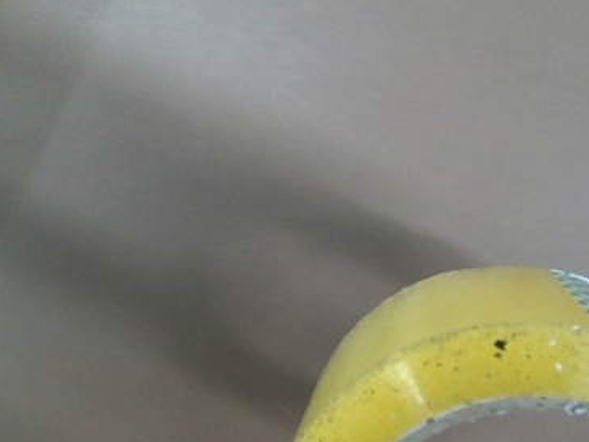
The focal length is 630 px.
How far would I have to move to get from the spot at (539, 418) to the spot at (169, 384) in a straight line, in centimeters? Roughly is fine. 20 centimeters.
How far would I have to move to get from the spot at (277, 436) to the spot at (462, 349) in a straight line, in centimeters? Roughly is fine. 23 centimeters.
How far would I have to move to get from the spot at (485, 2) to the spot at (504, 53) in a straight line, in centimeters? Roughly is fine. 3 centimeters.
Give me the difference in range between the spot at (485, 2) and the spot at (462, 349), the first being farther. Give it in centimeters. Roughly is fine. 18 centimeters.
